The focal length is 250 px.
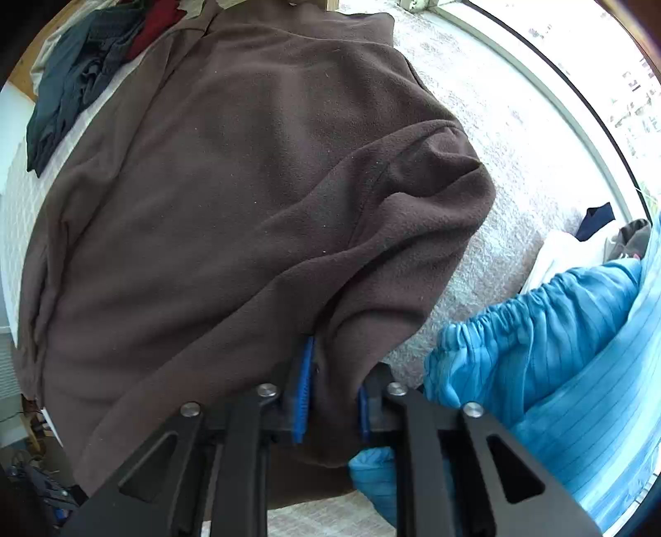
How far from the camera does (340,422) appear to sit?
0.088 meters

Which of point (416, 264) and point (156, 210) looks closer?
point (416, 264)

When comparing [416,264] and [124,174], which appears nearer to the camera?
[416,264]

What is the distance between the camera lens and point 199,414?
63 millimetres

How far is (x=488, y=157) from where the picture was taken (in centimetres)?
16.5

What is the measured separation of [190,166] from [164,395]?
0.153 meters

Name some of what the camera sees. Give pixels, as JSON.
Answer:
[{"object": "floor", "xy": [53, 455]}]

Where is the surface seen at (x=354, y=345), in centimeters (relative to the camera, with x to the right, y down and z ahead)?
(0.8, 2.6, 9.2)

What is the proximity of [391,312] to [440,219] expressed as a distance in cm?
4.5

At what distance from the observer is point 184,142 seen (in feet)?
0.490

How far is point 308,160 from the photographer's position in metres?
0.144

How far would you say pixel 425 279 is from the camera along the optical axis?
4.07 inches

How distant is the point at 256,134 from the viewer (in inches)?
5.80

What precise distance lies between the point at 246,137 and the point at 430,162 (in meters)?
0.121

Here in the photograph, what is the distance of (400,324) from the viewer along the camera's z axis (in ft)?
0.326

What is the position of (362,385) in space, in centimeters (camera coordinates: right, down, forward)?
(1.1, 3.8, 8.4)

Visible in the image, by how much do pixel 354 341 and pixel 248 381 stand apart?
66mm
